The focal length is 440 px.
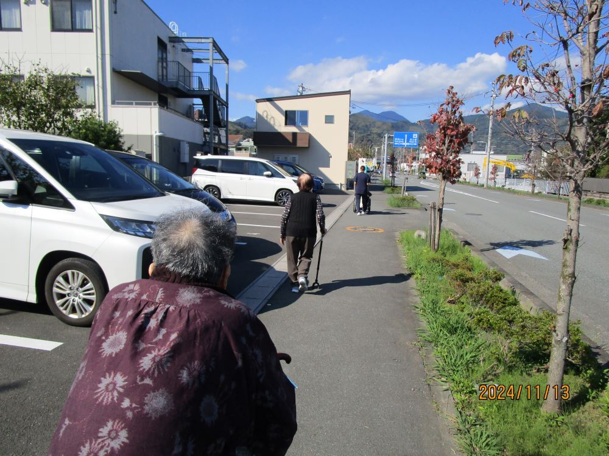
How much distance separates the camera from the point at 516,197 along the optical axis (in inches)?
1233

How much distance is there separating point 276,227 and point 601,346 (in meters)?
8.41

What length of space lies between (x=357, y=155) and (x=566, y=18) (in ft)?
216

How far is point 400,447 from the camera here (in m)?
2.96

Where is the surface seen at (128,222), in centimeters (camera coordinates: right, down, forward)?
(-186, -6, 464)

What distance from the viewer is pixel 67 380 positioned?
362 cm

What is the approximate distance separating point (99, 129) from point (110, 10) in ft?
30.3

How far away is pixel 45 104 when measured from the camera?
11.0 metres

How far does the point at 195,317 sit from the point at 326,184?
104ft

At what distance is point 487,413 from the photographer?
3191mm

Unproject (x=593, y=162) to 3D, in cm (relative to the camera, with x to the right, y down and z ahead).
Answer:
(207, -47, 316)

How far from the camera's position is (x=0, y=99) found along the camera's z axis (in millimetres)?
10352

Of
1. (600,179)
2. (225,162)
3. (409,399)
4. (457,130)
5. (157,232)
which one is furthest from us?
(600,179)

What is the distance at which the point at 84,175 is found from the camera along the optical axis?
5273 mm

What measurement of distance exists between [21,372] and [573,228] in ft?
14.7

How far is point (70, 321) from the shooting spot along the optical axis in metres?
4.65

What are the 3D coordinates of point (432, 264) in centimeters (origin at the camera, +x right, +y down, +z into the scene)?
(207, 60, 715)

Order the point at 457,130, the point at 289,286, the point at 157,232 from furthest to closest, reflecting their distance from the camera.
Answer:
the point at 457,130, the point at 289,286, the point at 157,232

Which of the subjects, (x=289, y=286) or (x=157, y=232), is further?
(x=289, y=286)

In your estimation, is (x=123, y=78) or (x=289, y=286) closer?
(x=289, y=286)

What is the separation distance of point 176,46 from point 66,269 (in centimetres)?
2722

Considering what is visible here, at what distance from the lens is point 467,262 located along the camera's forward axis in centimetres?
710
